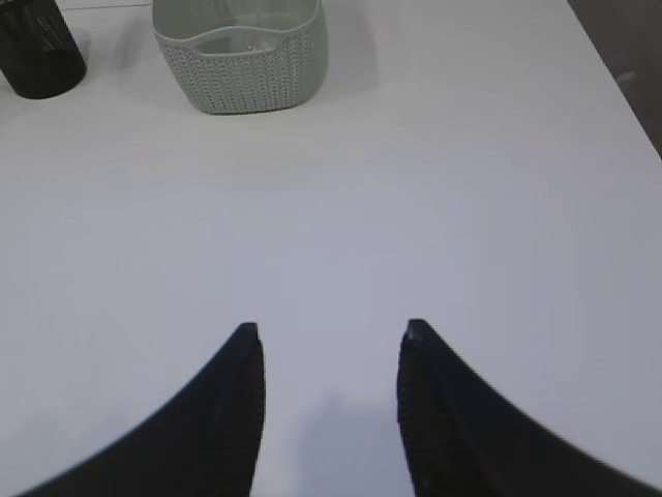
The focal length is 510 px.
(1) Quick one: in the hand's frame, is the basket near column 243, row 78 up or down from the tool line, and how far? (in centimetres)
Solution: 0.7 cm up.
(2) Forward distance along the gripper's pointing direction, fingertips to the basket near column 243, row 78? (in centimetres)
Solution: Approximately 38.0 cm.
(3) How far do the fingertips need to slide left or right to match up with the basket near column 243, row 78? (in centimetres)
Solution: 7.0 cm to the left.
